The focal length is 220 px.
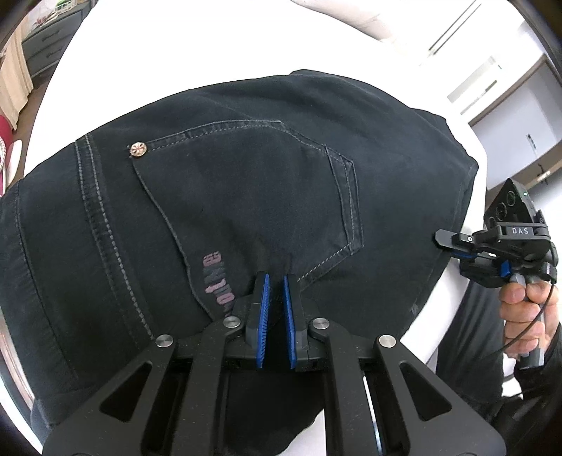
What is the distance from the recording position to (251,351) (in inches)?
2.74

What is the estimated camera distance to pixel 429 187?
0.629 feet

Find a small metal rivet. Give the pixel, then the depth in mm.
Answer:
(137, 150), 109 mm

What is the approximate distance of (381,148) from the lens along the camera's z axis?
18.8 centimetres

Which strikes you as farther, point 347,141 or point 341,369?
point 347,141

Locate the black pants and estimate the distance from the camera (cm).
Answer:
(246, 196), 13.1 cm

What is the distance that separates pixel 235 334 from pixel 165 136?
0.125m

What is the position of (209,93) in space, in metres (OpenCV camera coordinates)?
(-0.053, -0.110, 0.140)

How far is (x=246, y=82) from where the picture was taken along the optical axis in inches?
6.20

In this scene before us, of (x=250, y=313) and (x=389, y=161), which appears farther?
(x=389, y=161)

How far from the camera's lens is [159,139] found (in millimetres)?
117

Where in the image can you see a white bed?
(175, 45)

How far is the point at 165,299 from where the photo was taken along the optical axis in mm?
101

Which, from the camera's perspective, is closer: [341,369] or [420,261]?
[341,369]

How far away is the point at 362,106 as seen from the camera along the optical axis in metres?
0.193

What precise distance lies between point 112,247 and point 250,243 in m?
0.081

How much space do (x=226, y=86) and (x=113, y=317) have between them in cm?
18.6

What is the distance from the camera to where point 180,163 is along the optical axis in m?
0.119

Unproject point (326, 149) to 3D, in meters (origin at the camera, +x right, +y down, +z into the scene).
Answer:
(0.039, -0.066, 0.163)
